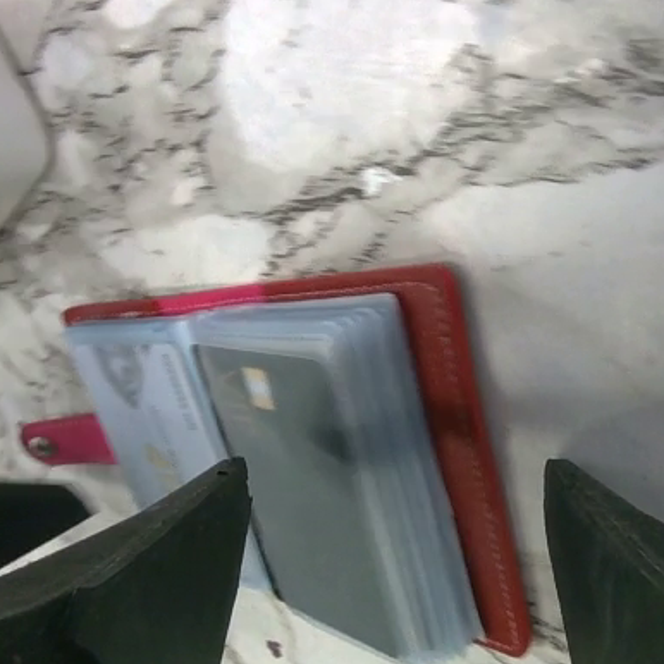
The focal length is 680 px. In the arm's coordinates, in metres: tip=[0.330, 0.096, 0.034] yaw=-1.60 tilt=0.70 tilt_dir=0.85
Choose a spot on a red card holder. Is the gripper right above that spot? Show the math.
Red card holder: pixel (425, 288)
Going straight down, the gripper lands at: (407, 465)
Gap right in the image ≈ -0.001 m
Gap up in the image ≈ 0.039 m
Image right, in the arm's axes = (cos(yaw), sin(yaw)) = (cos(-1.60), sin(-1.60)) = (-0.029, -1.000)
Image up, in the arm's axes = (-sin(yaw), cos(yaw)) = (1.000, -0.029)
Move = gap right · image right + gap up · image up = -0.001 · (-0.029, -1.000) + 0.039 · (1.000, -0.029) = (0.039, 0.000) m
Target = tip + move = (0.330, 0.096) + (0.039, 0.000) = (0.369, 0.096) m
Length of the move = √(0.039² + 0.000²) = 0.039 m
Lined up (within 0.02 m)? 0.039 ≥ 0.02, so no
